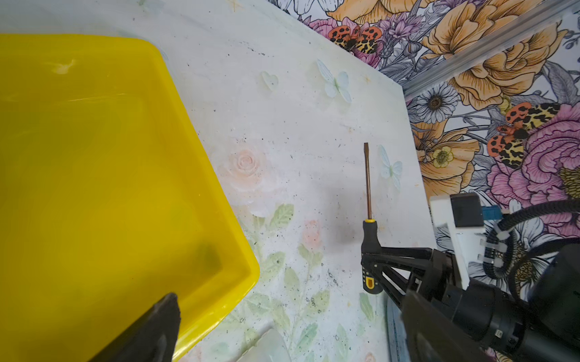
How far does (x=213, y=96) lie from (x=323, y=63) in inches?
11.29

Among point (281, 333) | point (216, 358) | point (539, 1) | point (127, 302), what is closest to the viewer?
point (127, 302)

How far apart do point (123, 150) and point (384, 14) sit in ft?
1.91

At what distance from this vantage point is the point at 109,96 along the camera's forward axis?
0.788 feet

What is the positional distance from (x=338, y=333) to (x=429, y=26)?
675 mm

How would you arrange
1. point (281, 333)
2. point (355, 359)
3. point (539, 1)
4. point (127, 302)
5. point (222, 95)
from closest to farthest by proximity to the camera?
point (127, 302) < point (281, 333) < point (222, 95) < point (355, 359) < point (539, 1)

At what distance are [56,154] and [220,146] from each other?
0.16m

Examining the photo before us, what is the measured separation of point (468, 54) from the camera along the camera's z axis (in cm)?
63.7

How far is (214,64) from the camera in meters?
0.34

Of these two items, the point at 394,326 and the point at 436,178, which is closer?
the point at 394,326

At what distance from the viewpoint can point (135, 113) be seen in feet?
0.83

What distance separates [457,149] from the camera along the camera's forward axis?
0.67 meters

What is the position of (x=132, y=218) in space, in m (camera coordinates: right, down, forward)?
(-0.159, 0.035, 0.234)

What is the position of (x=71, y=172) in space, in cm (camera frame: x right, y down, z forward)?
(-20.2, -0.8, 21.4)

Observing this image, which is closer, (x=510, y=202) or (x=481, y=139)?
(x=510, y=202)

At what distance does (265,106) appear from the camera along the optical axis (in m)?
0.38

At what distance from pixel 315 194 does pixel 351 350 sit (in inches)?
9.46

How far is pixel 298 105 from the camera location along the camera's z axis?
42.4 centimetres

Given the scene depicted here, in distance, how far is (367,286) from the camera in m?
0.31

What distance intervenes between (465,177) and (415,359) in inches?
28.52

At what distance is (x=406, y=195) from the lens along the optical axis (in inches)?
23.19

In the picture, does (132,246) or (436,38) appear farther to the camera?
(436,38)

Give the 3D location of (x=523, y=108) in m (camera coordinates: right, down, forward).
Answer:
(0.582, -0.170, 0.557)
